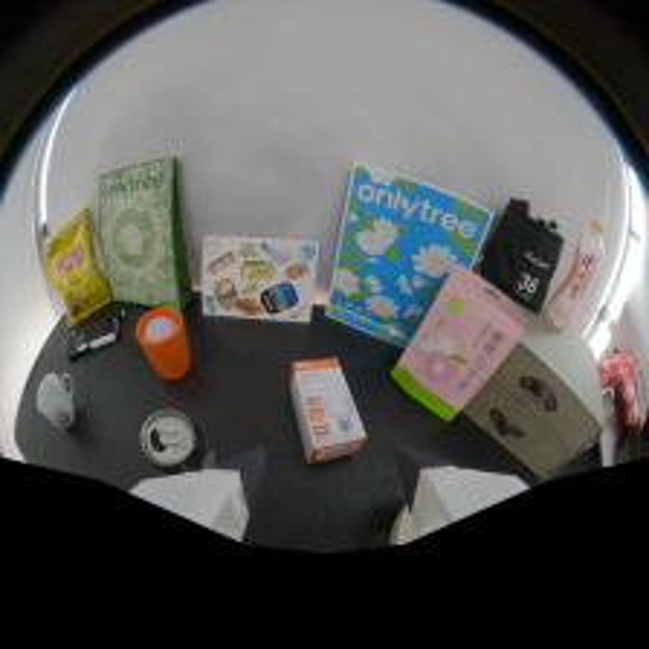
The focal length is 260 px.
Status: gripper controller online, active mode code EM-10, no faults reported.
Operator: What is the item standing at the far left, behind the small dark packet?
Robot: A yellow snack bag
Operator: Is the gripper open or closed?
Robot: The gripper is open.
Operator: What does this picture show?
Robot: A fisheye view of a dark table holding bags, boxes, a cup, a mug, a can and other items, with the gripper's white jaws at the bottom.
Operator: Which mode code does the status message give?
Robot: The active mode code is EM-10.
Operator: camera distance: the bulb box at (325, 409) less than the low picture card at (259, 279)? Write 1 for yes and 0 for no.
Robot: 1
